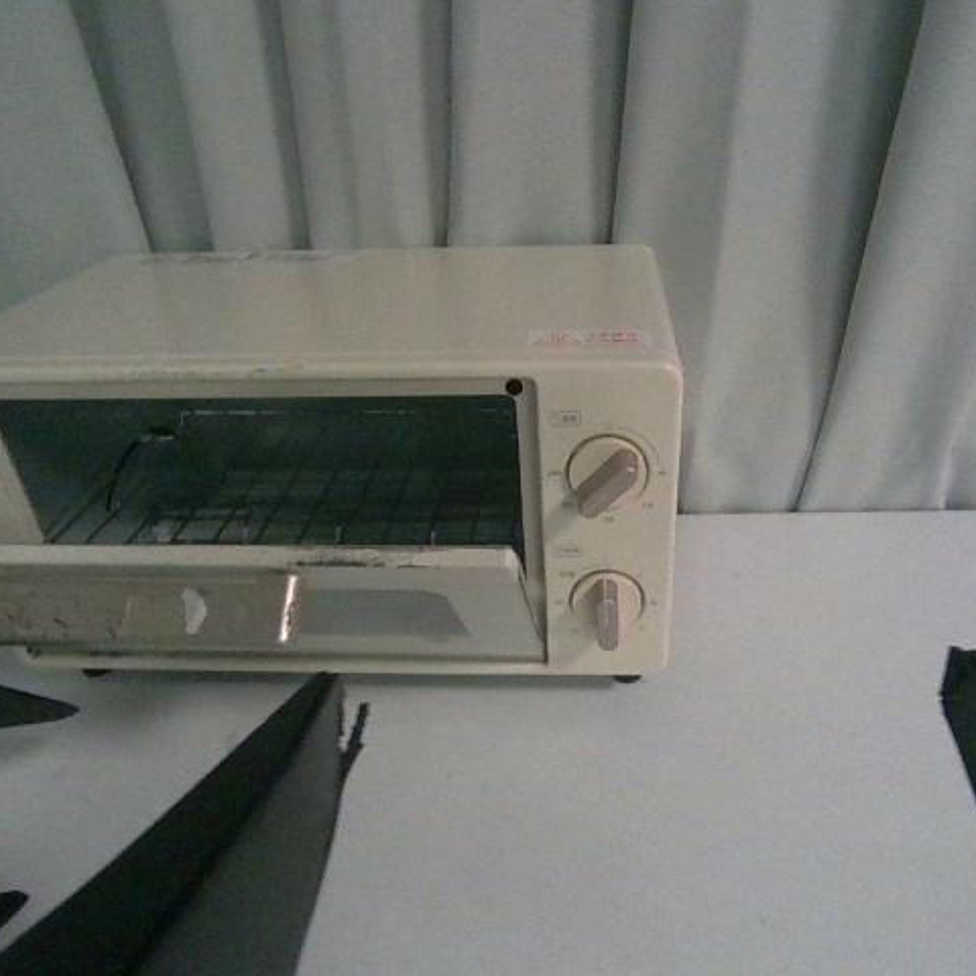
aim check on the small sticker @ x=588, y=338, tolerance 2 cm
no
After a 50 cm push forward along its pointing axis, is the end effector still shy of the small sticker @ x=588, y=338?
no
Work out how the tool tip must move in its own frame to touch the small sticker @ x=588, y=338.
0.9 cm to the right, 4.5 cm down, 25.9 cm forward
